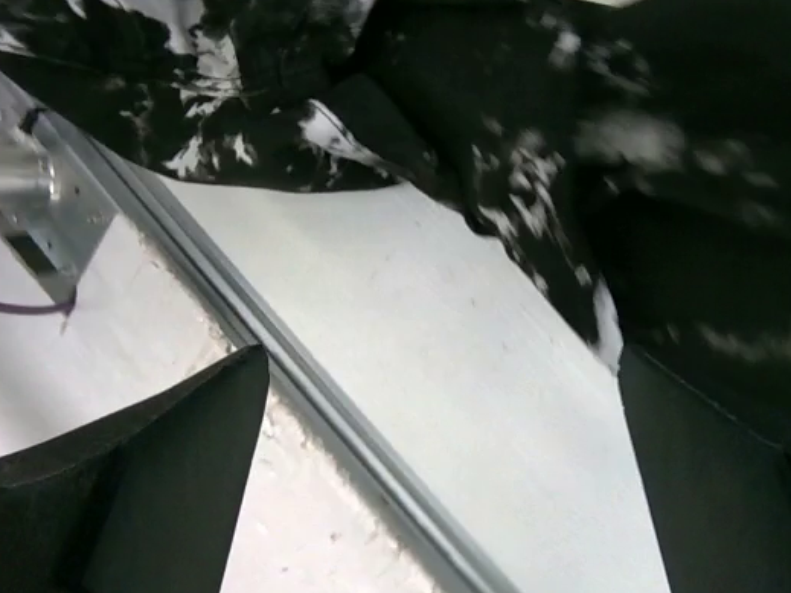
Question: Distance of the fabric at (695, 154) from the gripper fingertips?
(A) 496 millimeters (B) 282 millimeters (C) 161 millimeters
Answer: (C) 161 millimeters

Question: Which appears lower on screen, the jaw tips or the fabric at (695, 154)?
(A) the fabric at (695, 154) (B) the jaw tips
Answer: (B) the jaw tips

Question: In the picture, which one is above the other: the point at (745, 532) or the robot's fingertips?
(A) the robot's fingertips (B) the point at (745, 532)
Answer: (A) the robot's fingertips

